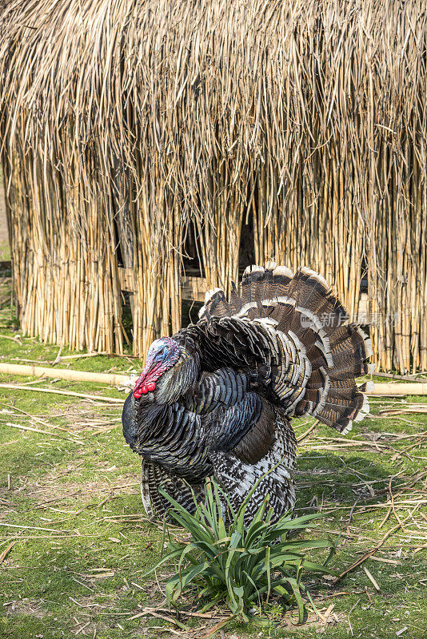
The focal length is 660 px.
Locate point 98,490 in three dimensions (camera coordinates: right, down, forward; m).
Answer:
(-0.62, 0.92, 3.54)

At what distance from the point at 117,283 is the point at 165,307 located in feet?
1.76

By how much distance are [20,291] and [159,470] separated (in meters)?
3.72

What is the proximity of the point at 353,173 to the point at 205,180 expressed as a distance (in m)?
1.08

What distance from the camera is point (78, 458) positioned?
3920mm

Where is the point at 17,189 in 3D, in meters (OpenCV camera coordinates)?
(-1.75, -1.16, 5.91)

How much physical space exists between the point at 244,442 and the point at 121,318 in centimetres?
287

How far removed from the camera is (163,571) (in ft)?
9.16

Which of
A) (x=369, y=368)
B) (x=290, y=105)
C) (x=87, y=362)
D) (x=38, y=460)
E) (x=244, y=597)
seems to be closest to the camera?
(x=244, y=597)

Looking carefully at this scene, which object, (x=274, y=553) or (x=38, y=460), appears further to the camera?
(x=38, y=460)

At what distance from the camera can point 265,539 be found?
102 inches

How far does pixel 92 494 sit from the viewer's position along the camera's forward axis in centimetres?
350

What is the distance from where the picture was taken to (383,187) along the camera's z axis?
15.9 ft

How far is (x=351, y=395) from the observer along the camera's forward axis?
10.4 feet

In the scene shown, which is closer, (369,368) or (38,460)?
(369,368)

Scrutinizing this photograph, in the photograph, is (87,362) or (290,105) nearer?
(290,105)

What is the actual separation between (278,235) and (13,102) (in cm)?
241

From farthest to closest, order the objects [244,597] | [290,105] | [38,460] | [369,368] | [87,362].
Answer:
[87,362] > [290,105] > [38,460] > [369,368] > [244,597]

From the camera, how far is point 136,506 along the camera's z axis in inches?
132

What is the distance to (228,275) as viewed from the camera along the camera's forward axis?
17.1ft

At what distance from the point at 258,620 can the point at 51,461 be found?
1.88 metres

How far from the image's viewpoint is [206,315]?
3.45 m

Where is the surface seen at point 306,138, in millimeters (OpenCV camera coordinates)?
(666, -1295, 4727)
